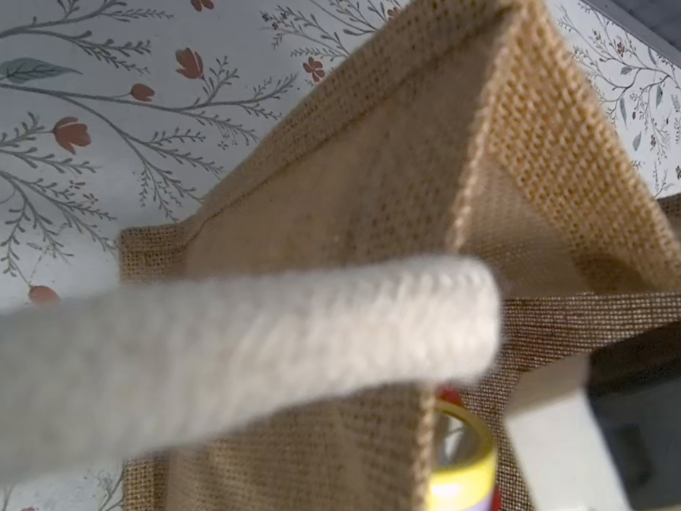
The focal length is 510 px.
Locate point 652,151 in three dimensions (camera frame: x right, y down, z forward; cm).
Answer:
(38.5, -11.8, 60.2)

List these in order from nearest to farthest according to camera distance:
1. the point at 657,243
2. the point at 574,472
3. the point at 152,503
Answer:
the point at 574,472, the point at 657,243, the point at 152,503

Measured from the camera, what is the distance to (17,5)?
279mm

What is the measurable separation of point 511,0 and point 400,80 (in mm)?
25

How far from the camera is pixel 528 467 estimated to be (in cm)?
10.0

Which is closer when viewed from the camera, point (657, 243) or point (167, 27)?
point (657, 243)

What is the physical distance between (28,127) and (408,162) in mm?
243

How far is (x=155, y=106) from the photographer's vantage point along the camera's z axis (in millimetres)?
303

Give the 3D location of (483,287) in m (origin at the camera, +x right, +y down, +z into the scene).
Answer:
(0.021, 0.004, 0.070)

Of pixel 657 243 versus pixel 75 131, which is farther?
pixel 75 131

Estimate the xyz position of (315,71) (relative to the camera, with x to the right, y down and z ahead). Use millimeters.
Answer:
(-13, -111, 363)

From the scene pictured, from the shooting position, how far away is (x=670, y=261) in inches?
4.93

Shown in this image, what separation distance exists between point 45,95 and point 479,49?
0.843 feet

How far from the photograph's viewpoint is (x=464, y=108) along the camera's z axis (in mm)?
79

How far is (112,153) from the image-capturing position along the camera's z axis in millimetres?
287

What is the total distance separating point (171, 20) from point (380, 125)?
0.843 feet

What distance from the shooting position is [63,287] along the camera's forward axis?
0.868ft

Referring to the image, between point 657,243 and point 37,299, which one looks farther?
point 37,299

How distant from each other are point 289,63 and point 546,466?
30.6 cm

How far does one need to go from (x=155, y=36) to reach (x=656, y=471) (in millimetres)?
310

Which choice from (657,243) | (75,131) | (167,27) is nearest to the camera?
(657,243)

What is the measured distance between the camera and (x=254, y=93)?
336 millimetres

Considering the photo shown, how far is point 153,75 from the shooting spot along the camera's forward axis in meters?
0.306
